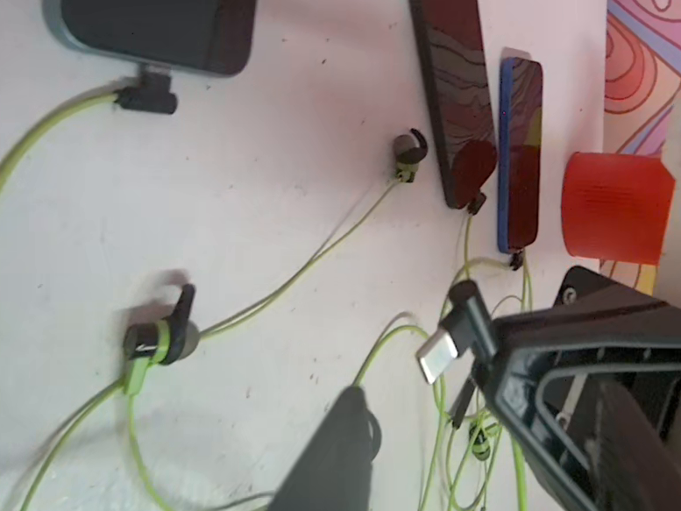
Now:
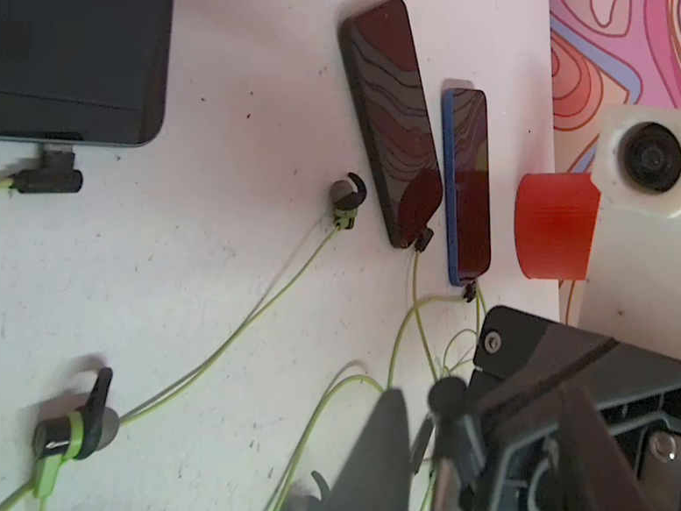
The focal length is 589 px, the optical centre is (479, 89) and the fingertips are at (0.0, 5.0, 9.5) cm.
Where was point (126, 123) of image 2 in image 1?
[217, 53]
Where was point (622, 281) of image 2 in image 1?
out of view
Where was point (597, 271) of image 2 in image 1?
[670, 246]
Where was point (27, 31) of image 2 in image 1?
out of view
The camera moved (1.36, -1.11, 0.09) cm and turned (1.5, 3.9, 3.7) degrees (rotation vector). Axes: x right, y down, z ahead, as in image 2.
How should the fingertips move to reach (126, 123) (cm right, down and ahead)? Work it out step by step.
Same point in image 1: (217, 53)
Lens distortion: small
With the camera's turn undone = (217, 53) rotated by (-1.5, -3.9, -3.7) degrees = (166, 86)
Shift in x = 166 - 126 = 40 px
Pixels from centre = 166 - 479 = -313 px
Depth = (focal length · move right - pixels from centre · move ahead) / shift = (589 · 1.36 - (-313) · 0.09) / 40 = (801.04 - (-28.17)) / 40 = 829.21 / 40 = 20.7 cm
Right of the camera = (x - centre x) · depth / focal length = (126 - 479) · 20.7 / 589 = -12.4 cm
Down from the camera = (y - centre y) · depth / focal length = (123 - 89) · 20.7 / 589 = 1.2 cm
From the fingertips = (right, down, depth) - fingertips = (-12.4, 1.2, 20.7) - (0.0, 5.0, 9.5) = (-12.4, -3.8, 11.2) cm
Would closing now pinch that exact spot? no
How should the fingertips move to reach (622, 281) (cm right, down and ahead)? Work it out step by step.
Same point in image 1: out of view, so can't triangulate
Depth by eye ≈ 20.1 cm
Right of the camera ≈ 4.9 cm
Down from the camera ≈ 6.1 cm
From the fingertips = (right, down, depth) - fingertips = (4.9, 6.1, 20.1) - (0.0, 5.0, 9.5) = (4.9, 1.1, 10.6) cm
Would closing now pinch that exact spot? no
